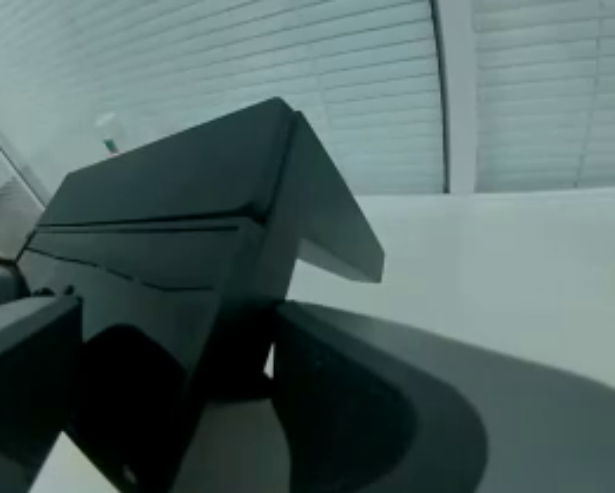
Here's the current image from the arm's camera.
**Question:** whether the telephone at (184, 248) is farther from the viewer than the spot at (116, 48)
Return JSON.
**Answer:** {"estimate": false}

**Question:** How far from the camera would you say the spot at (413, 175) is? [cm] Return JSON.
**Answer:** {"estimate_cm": 54.1}

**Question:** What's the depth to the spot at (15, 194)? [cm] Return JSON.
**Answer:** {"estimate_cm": 89.2}

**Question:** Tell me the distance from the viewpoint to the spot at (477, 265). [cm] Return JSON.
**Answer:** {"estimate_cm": 42.7}

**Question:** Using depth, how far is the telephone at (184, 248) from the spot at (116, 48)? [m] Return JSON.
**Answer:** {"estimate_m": 0.527}

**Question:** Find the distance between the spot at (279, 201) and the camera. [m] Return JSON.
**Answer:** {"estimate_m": 0.101}

